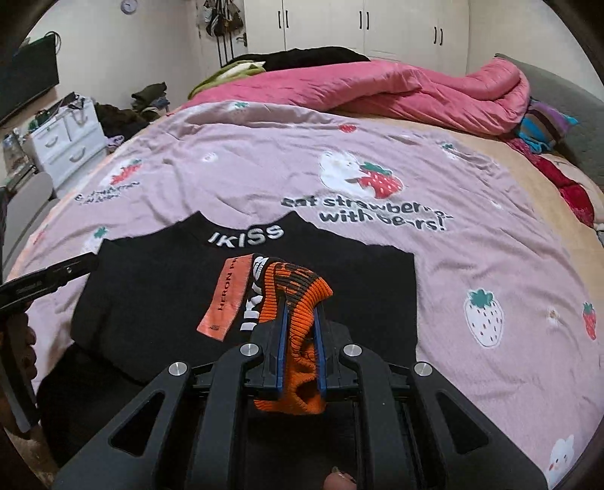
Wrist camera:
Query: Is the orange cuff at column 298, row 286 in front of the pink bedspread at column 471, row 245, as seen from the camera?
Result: Yes
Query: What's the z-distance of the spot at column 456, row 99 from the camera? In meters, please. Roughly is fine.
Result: 0.65 meters
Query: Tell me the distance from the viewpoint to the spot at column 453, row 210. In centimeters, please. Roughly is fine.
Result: 31 centimeters
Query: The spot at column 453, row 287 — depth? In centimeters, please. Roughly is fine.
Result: 22 centimeters
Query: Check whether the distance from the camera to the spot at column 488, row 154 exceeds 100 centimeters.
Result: No
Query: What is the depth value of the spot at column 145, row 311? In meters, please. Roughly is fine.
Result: 0.19 meters
